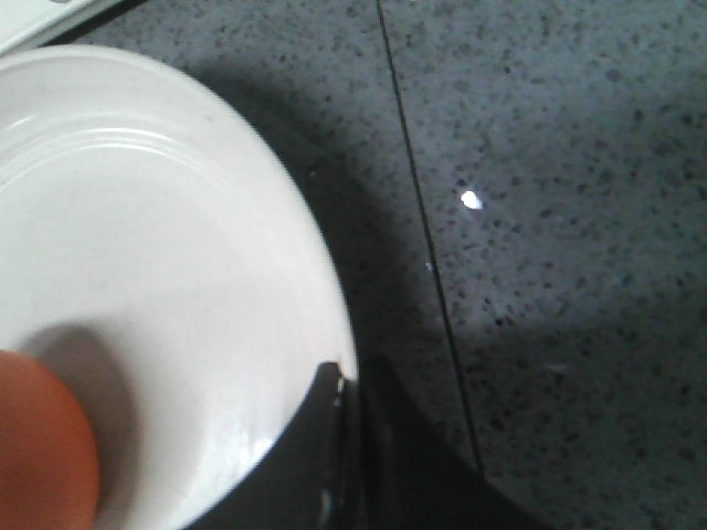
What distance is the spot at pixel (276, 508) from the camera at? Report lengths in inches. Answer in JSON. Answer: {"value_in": 2.6}
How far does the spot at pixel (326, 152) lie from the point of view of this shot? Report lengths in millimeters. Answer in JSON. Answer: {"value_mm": 162}
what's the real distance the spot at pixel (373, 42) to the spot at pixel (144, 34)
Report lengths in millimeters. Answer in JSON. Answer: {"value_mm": 97}
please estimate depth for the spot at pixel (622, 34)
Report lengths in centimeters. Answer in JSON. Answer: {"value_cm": 13.1}
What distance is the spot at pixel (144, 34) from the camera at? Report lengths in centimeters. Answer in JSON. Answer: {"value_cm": 20.6}
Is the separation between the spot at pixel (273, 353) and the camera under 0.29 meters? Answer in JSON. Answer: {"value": true}
